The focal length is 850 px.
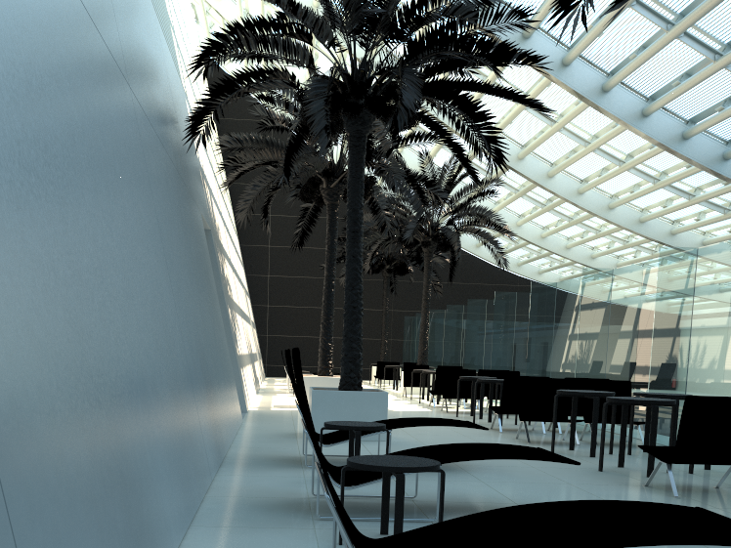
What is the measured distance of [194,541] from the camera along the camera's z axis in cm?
478

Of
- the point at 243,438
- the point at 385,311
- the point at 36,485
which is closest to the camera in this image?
the point at 36,485

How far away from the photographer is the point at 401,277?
36719mm

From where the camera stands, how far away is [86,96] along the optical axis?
4.95 m

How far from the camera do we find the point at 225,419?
9810 millimetres

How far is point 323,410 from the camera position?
35.9 ft

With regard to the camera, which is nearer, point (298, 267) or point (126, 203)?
point (126, 203)

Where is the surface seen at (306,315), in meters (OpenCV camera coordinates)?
(-2.48, 1.70, 36.19)

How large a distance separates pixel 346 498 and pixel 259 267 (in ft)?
98.6

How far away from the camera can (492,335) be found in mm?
22008

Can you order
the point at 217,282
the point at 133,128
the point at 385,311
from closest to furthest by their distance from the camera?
1. the point at 133,128
2. the point at 217,282
3. the point at 385,311

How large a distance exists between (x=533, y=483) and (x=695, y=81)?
1091 cm

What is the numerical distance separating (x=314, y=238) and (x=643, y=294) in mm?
24287

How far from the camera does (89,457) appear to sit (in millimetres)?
3085

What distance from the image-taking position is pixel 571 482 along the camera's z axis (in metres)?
7.90

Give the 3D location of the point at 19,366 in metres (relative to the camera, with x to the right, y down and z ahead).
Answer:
(-1.04, 0.27, 2.51)

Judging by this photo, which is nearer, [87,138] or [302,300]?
[87,138]

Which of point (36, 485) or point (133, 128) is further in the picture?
point (133, 128)

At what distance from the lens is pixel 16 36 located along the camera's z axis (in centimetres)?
354

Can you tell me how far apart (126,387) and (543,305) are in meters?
13.8

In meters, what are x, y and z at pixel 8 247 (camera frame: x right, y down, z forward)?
(-1.13, -0.08, 2.72)

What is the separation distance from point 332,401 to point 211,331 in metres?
1.80

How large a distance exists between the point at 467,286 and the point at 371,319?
4300 mm
